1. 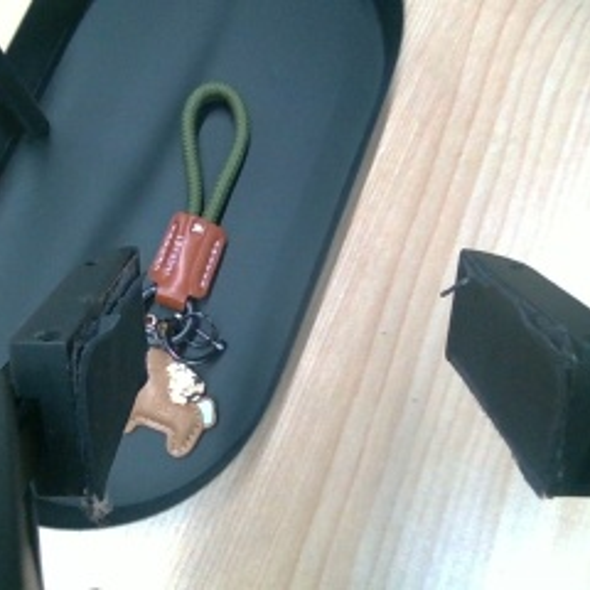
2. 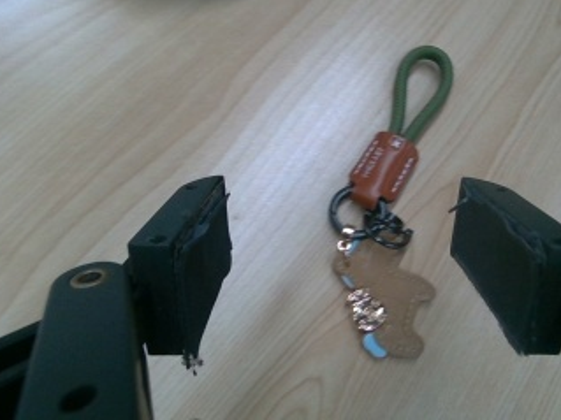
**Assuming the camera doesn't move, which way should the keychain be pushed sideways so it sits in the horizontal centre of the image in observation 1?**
right

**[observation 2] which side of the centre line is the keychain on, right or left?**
right

